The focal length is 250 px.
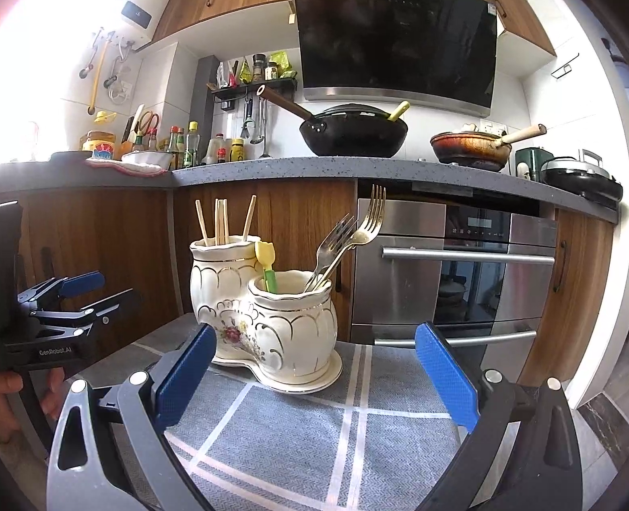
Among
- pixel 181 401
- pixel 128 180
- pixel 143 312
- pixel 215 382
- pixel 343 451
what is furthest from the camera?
pixel 143 312

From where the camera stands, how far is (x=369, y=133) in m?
0.638

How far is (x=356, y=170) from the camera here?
46.9 centimetres

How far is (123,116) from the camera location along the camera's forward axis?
29.64 inches

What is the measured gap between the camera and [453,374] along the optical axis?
0.071m

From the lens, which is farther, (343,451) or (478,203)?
(478,203)

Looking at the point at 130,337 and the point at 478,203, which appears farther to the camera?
the point at 478,203

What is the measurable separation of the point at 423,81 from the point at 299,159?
82.6 centimetres

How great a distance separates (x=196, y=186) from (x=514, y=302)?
34.61 inches

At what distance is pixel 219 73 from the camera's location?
87.5cm

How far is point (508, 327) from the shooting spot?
506mm

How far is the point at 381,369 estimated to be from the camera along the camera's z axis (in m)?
0.270

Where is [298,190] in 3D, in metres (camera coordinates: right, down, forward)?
(-0.035, -0.140, 0.520)

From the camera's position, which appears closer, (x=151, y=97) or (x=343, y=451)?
(x=343, y=451)

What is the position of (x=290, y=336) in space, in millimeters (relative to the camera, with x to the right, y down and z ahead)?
(-21, 69, 203)

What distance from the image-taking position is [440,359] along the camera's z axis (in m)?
0.084

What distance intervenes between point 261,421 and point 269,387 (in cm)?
5.1

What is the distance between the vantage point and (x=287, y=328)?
203 millimetres

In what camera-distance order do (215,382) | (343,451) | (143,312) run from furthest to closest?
(143,312) > (215,382) > (343,451)

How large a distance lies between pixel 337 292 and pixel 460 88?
3.470ft

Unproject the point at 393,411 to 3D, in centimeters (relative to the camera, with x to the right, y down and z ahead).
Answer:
(7.8, 15.3, 20.0)

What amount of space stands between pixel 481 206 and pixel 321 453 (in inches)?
22.76

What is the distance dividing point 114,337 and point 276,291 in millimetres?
422
